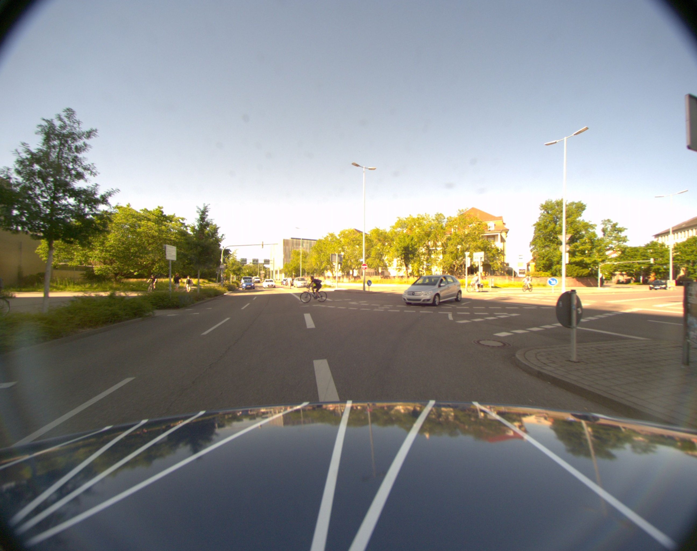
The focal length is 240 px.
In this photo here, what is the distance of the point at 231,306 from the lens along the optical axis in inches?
582

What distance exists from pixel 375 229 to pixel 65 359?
220 ft

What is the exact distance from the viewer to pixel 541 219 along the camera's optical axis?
68.3m

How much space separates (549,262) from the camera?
250 feet

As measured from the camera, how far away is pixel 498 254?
61140 millimetres

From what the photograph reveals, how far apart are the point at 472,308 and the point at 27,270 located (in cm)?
4055

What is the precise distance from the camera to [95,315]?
7.64m

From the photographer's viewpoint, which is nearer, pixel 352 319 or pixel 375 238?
pixel 352 319

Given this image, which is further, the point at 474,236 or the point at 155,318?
the point at 474,236

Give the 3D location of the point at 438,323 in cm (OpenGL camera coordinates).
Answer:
(310, -157, -855)

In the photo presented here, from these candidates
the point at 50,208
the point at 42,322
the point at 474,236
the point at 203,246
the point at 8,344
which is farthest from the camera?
the point at 474,236

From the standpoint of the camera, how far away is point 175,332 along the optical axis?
7.74m

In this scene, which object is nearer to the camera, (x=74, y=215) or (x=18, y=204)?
(x=18, y=204)

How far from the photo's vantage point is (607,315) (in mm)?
9498

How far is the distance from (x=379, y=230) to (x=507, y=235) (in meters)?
42.2

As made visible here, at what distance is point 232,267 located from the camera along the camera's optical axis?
1536 inches

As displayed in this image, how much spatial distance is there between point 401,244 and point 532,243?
57.4 metres

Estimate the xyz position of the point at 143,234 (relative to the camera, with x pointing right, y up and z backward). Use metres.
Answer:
(-18.84, 4.00, -22.39)

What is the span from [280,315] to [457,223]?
2321 inches

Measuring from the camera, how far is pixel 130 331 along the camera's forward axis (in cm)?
797

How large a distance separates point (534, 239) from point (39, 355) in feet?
291

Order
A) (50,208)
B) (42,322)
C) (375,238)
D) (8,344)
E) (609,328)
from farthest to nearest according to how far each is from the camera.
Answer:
(375,238) → (609,328) → (50,208) → (42,322) → (8,344)

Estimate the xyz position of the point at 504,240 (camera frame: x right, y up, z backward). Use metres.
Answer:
(42.95, 10.41, -68.10)
